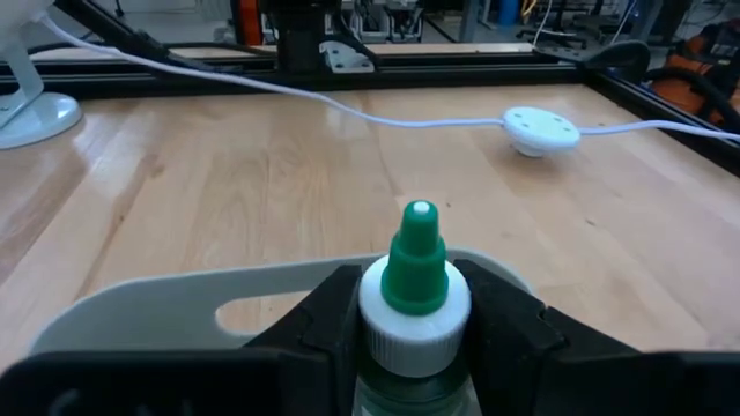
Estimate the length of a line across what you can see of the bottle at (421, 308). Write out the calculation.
True size ~ 2.5 cm
Endpoints: (360, 308), (470, 308)
Size in the image = 470 - 360 = 110 px
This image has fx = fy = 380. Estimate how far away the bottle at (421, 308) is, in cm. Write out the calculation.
Distance from the camera = focal length * true size / size in the image = 380 * 2.5 / 110 = 8.6 cm
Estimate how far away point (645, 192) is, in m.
0.30
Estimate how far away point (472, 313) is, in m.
0.09
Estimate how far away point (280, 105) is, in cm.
39.7
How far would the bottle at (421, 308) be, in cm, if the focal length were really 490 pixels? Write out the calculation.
Distance from the camera = focal length * true size / size in the image = 490 * 2.5 / 110 = 11.1 cm
